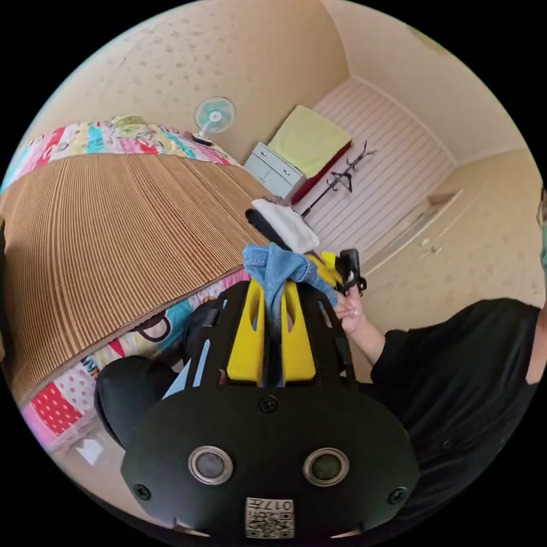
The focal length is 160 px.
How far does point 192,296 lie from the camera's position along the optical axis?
1.109 feet

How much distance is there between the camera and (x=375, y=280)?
1.43 metres

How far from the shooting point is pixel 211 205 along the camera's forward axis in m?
0.59

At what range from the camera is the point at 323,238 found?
256.9 centimetres

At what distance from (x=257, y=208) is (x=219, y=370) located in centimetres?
78.2

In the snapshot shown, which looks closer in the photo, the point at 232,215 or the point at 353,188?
the point at 232,215

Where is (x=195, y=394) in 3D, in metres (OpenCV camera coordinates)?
(-0.030, 0.043, 0.046)

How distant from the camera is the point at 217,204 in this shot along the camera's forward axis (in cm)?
62.6

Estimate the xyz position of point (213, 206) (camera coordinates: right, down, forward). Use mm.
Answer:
(-265, -299, 599)

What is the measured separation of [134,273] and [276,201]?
2.818ft

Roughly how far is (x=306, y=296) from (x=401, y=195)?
9.610 ft

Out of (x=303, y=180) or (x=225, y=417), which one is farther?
(x=303, y=180)

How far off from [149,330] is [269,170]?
2.42 metres

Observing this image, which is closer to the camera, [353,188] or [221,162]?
[221,162]

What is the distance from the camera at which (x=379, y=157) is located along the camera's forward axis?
175.0 centimetres

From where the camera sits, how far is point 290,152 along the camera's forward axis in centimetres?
192.0

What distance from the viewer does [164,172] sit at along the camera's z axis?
1.693 ft

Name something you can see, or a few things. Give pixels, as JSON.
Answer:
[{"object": "blue jeans", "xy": [277, 269]}, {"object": "woven straw mat", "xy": [108, 228]}]
